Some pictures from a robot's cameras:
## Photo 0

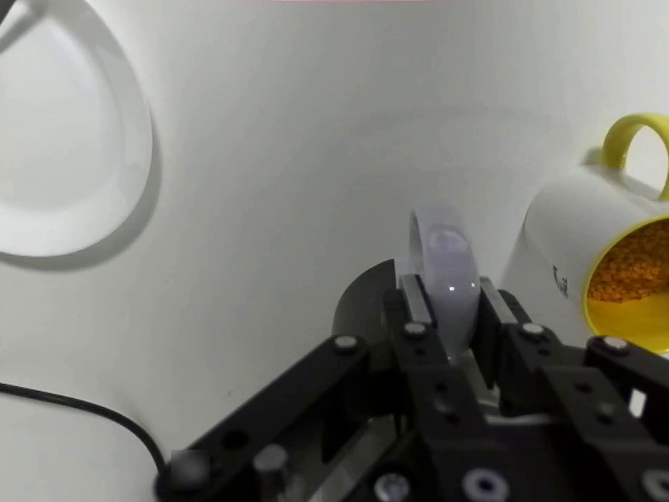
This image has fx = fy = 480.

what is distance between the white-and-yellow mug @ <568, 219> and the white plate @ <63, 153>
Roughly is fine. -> 316 millimeters.
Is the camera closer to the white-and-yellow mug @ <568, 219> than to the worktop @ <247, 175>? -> Yes.
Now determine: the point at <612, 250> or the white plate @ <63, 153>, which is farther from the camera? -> The white plate @ <63, 153>.
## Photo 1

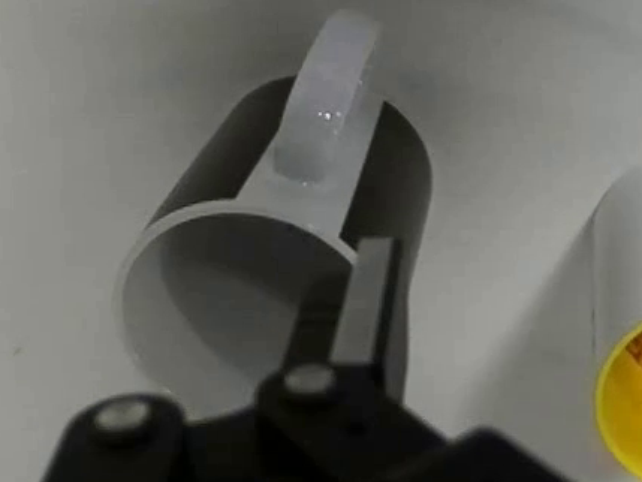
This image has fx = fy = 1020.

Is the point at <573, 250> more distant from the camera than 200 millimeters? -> Yes.
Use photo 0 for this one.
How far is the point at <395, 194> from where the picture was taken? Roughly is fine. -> 318 millimeters.
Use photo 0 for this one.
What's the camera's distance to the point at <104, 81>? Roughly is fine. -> 295 millimeters.
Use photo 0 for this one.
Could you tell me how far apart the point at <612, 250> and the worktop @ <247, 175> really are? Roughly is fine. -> 226 millimeters.
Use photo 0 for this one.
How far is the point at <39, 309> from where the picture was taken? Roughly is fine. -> 371 millimeters.
